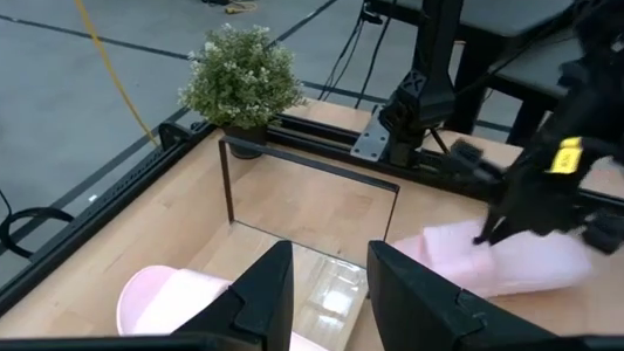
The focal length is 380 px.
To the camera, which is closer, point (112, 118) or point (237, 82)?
point (237, 82)

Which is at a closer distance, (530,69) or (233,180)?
(233,180)

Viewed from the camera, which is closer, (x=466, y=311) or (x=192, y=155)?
(x=466, y=311)

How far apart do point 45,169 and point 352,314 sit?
2174 mm

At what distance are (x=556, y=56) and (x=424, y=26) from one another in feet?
2.024

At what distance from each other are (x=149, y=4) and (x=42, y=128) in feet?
7.912

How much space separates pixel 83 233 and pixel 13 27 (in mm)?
4231

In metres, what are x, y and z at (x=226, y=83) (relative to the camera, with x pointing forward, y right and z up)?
(0.551, -0.125, 0.133)

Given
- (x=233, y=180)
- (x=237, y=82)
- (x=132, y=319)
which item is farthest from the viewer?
(x=233, y=180)

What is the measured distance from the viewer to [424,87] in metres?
0.574

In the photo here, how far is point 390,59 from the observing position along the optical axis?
3155mm

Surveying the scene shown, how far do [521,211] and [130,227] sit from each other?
50.6 centimetres

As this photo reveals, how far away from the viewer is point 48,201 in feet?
5.864

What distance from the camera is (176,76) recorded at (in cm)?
283.5

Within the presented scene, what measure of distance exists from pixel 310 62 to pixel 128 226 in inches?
105.73

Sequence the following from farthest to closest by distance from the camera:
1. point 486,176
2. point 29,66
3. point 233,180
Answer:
1. point 29,66
2. point 233,180
3. point 486,176

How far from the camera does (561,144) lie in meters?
0.355

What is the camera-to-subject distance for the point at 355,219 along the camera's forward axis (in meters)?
0.574

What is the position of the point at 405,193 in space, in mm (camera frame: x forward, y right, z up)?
(622, 151, -30)

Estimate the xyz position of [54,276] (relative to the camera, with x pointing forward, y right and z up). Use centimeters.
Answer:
(48.0, -34.3, -13.5)

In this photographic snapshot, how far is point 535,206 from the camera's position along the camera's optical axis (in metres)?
0.354

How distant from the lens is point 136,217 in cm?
56.7

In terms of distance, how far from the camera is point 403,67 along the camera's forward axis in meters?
3.031
